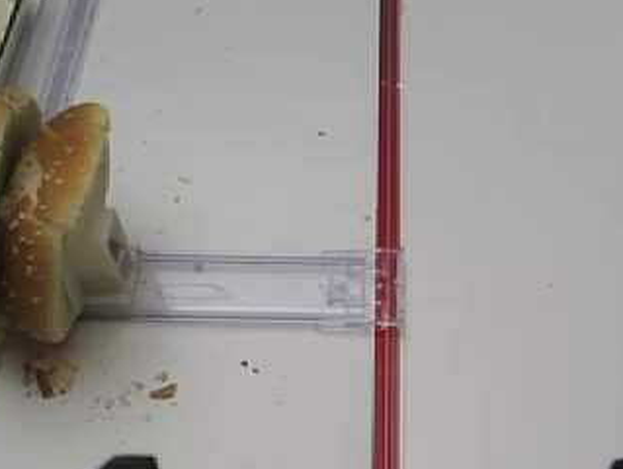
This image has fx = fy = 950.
Estimate the distance from the camera to point (536, 362). Answer: 0.341 m
How far back from the lens is point (348, 383)? Answer: 0.342 m
So how far away from us is point (577, 114) in this picture? Answer: 0.420 m
what depth is point (465, 415) at Answer: 0.329 m
Can you tell how far point (440, 200) is from the camera? Answer: 0.392 m
How far is point (465, 415) to point (577, 114)? Answer: 0.161 m
Would point (352, 313) be farther from the viewpoint than point (227, 147)? Reply YES or NO. Answer: NO
